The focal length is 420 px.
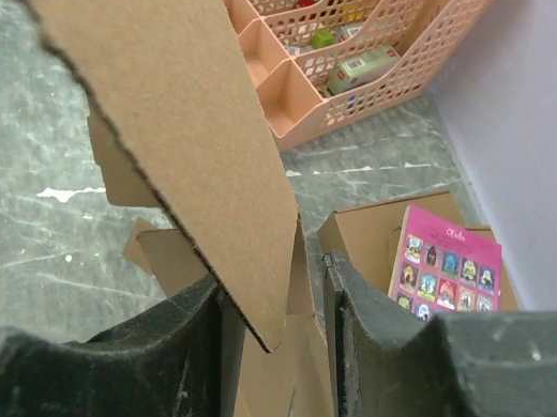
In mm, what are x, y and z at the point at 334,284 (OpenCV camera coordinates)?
(15, 21, 113)

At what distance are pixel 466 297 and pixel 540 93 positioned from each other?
12.23 inches

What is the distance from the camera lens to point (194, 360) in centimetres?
8.4

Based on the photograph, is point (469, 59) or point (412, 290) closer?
point (412, 290)

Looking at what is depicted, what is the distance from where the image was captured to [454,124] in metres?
0.711

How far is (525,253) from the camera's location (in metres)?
0.596

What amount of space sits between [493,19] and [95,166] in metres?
0.601

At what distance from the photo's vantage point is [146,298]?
1.566 feet

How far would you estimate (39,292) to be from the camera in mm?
457

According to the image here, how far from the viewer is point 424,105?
72.3 centimetres

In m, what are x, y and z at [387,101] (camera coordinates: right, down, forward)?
(0.178, -0.175, 0.677)

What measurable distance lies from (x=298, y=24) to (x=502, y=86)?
0.326 m

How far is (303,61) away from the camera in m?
0.596

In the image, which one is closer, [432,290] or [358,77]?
[432,290]

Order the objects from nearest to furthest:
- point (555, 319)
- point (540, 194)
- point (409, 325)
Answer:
1. point (555, 319)
2. point (409, 325)
3. point (540, 194)

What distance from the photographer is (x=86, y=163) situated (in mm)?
534

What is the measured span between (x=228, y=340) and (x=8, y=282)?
0.431 metres

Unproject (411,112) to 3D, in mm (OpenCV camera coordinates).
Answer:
(228, -164, 707)

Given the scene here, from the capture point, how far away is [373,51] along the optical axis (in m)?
0.658

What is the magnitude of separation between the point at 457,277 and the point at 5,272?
49.0cm

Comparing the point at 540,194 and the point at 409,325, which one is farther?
the point at 540,194

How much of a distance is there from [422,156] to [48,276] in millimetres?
544

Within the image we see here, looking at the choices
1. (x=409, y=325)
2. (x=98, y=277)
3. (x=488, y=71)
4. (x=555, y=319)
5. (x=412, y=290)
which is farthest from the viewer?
(x=488, y=71)
